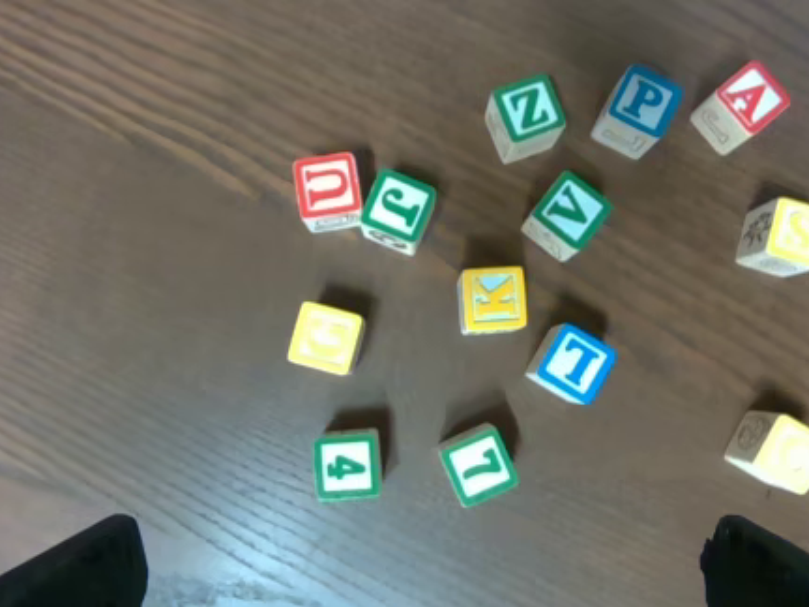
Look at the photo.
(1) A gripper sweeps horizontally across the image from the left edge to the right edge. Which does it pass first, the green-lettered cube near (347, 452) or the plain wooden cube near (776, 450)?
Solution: the green-lettered cube
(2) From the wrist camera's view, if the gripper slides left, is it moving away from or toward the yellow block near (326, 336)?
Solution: toward
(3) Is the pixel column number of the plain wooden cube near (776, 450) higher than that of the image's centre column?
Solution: yes
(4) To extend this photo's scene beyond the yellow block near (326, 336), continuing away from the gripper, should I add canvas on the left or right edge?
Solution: left
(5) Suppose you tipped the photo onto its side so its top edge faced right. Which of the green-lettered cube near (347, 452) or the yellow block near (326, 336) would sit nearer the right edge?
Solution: the yellow block
